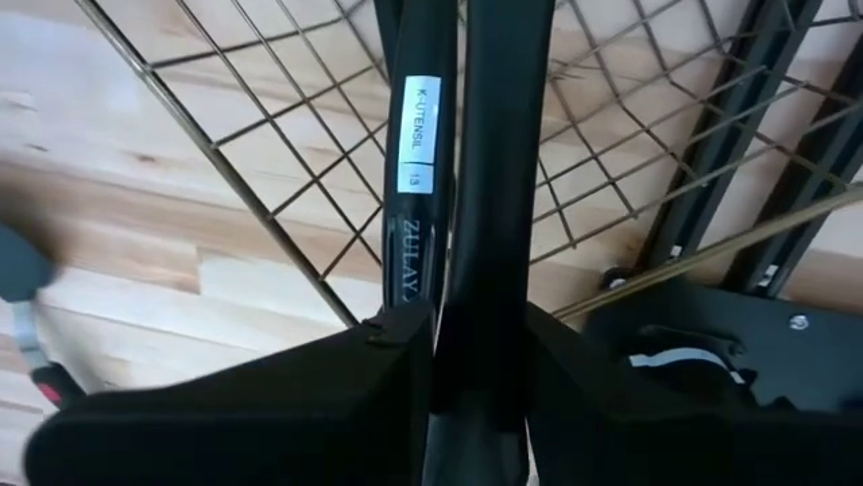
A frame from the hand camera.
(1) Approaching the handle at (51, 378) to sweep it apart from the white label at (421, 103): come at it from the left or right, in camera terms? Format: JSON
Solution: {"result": "right"}
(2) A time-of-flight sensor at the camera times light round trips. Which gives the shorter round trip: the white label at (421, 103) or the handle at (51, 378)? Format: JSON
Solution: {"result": "the white label"}
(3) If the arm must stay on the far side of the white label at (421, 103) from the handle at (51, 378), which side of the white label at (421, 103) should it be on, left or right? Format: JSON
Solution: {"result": "right"}
